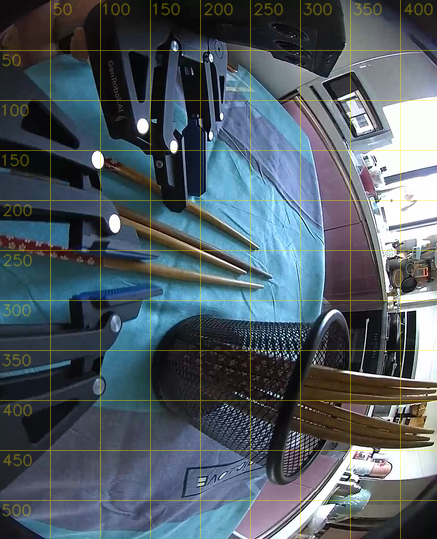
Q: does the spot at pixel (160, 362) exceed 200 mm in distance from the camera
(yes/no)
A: no
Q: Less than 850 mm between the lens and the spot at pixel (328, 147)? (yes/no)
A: yes
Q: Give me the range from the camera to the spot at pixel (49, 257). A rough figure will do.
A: Depth: 89 mm.
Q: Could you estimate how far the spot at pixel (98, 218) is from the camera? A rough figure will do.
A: Its depth is about 68 mm.
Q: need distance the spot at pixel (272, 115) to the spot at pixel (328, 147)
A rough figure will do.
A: Estimated: 445 mm.
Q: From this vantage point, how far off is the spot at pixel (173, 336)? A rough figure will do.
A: The camera is 126 mm from the spot at pixel (173, 336).
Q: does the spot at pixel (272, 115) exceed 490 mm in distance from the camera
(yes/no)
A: no
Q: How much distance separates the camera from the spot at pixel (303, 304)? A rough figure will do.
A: 244 mm from the camera.
